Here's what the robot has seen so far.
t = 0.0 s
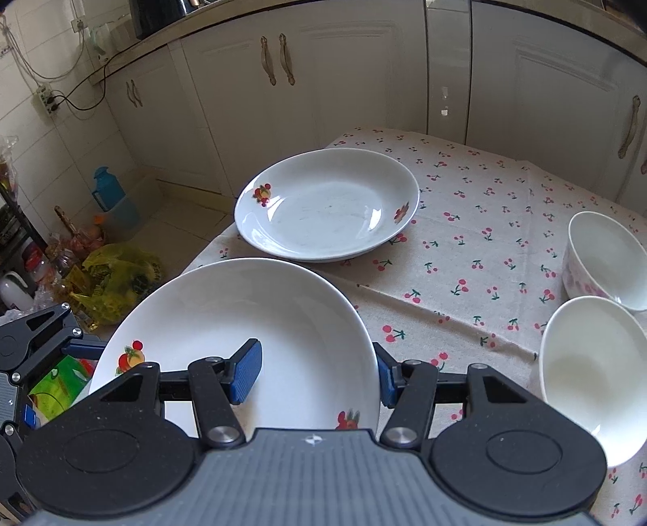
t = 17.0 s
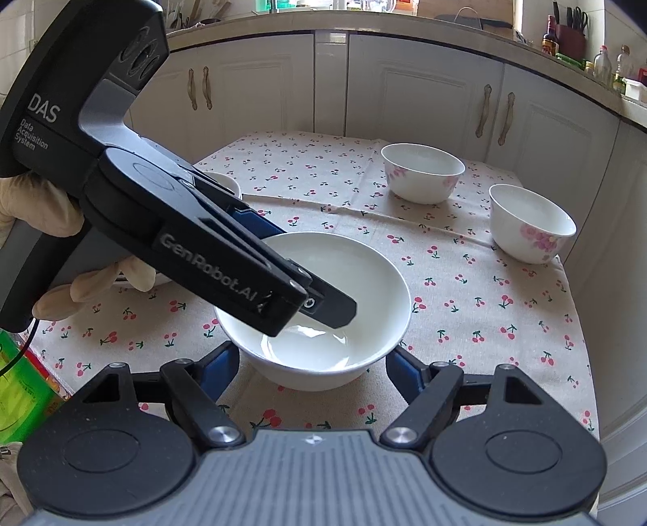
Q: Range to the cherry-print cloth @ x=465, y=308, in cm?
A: about 22.9 cm
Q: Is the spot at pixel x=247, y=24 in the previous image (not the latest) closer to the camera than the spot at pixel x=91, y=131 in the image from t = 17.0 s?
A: no
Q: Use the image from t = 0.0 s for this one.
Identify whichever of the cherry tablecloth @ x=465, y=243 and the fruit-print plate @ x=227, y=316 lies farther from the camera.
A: the cherry tablecloth
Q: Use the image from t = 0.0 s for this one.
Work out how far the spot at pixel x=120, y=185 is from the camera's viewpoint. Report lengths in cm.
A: about 127.3 cm
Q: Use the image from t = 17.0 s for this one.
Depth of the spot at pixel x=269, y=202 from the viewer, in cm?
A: about 35.8 cm
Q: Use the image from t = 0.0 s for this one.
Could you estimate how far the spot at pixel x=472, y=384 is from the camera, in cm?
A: about 7.7 cm
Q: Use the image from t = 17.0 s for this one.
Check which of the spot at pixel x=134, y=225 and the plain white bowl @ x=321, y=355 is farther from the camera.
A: the plain white bowl @ x=321, y=355
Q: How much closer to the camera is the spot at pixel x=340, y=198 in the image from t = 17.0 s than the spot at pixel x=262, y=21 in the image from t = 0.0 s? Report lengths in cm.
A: 16.3 cm
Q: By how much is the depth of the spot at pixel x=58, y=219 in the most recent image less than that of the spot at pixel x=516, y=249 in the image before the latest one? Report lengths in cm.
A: 15.8 cm
